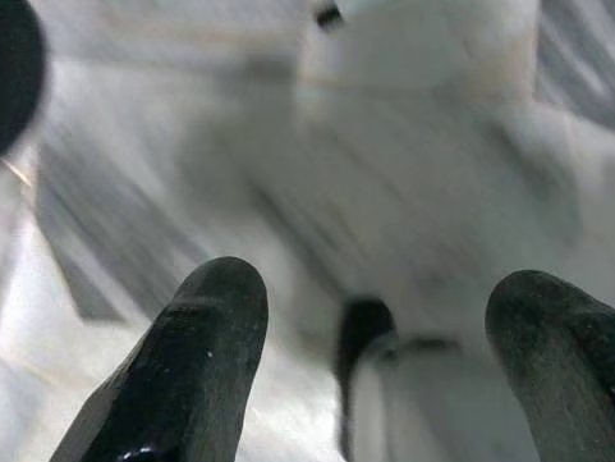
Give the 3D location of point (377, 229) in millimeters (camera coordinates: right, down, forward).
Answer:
(87, -2, 636)

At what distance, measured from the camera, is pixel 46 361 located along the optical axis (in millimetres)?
669

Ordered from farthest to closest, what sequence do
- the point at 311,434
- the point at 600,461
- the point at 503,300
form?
the point at 311,434
the point at 503,300
the point at 600,461

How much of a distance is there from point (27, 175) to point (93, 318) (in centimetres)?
19.7

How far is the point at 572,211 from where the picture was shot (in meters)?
0.63

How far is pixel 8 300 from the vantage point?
2.210 ft

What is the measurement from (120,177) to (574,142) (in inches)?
22.47

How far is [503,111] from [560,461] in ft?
2.07

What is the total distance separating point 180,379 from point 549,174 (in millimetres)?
656

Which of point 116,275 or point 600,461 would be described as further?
point 116,275

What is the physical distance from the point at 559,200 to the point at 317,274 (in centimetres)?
31.5

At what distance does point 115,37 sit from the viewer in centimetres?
68.3

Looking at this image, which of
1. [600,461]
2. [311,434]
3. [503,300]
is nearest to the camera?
[600,461]

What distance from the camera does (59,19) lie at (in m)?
0.69

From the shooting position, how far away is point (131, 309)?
65.9cm

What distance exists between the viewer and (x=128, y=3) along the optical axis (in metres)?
0.69

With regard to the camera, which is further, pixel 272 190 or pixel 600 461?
pixel 272 190

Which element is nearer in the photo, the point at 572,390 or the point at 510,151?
the point at 572,390

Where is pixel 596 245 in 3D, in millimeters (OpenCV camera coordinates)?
(361, 17, 623)

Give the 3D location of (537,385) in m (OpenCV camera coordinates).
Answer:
(0.037, 0.025, 0.081)

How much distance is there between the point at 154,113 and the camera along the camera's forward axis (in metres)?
0.67

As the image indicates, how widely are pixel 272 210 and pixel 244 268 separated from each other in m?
0.55

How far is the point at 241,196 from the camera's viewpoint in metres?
0.65
